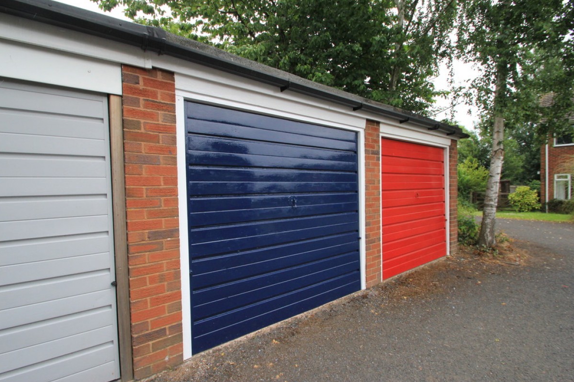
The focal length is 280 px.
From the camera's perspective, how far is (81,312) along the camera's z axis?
2.06 meters

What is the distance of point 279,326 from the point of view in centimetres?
320

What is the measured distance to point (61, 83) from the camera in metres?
1.95

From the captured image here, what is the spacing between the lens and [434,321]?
334 centimetres

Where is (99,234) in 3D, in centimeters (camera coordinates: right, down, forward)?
(-143, 33, 213)

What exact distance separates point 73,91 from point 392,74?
7.60 m

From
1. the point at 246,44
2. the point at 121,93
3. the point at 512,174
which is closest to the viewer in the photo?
the point at 121,93

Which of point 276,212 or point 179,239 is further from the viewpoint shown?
point 276,212

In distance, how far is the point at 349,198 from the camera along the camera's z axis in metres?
4.06

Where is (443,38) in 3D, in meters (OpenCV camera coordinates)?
(3.92, -3.83, 6.95)

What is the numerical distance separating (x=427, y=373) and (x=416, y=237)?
323 centimetres

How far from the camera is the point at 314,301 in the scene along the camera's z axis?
3634 mm

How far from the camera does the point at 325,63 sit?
757 cm

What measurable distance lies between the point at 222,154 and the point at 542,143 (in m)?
7.98

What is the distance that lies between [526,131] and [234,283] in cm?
3457

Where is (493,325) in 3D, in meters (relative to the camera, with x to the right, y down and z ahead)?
(2.40, 1.56, 3.24)

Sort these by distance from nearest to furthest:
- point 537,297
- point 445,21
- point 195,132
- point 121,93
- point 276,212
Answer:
point 121,93 → point 195,132 → point 276,212 → point 537,297 → point 445,21

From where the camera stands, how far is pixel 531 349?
274cm

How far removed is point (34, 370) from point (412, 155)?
18.1 feet

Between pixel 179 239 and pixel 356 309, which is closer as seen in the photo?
pixel 179 239

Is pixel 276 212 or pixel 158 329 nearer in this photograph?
pixel 158 329

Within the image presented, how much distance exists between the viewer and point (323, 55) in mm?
7226

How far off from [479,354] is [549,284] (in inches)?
119
